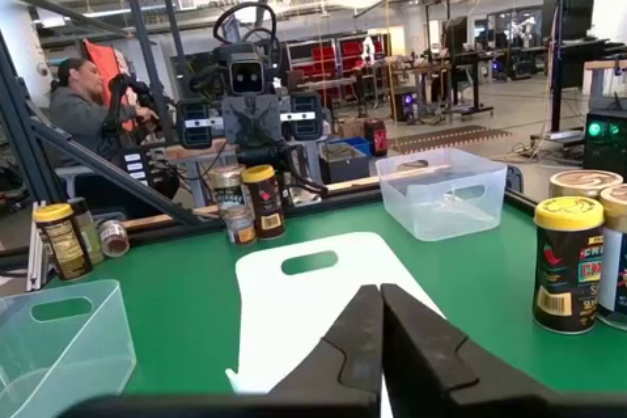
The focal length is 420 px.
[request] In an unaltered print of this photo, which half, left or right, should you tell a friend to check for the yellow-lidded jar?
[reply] Right
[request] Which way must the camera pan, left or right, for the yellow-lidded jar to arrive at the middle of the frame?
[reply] Right
